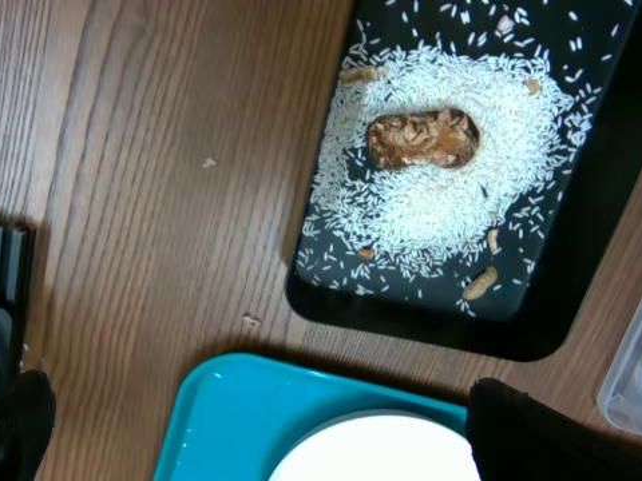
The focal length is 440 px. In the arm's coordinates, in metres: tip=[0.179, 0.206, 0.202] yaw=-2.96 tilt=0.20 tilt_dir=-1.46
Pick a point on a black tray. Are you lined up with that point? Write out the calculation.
Black tray: at (520, 332)
Going straight down, the gripper lands at: (256, 211)
Offset right in the picture ≈ 0.189 m
Offset up in the picture ≈ -0.083 m
Picture right, in the arm's axes = (cos(yaw), sin(yaw)) = (cos(-2.96), sin(-2.96)) = (-0.984, -0.181)
Picture up, in the arm's axes = (-sin(yaw), cos(yaw)) = (0.181, -0.984)
Move = offset right × picture right + offset up × picture up = 0.189 × (-0.984, -0.181) + (-0.083) × (0.181, -0.984) = (-0.201, 0.047) m
Goal = tip + move = (0.179, 0.206) + (-0.201, 0.047) = (-0.022, 0.253) m
Distance to move = √((-0.201)² + 0.047²) = 0.206 m
Lined up (within 0.02 m)? 0.206 ≥ 0.02, so no
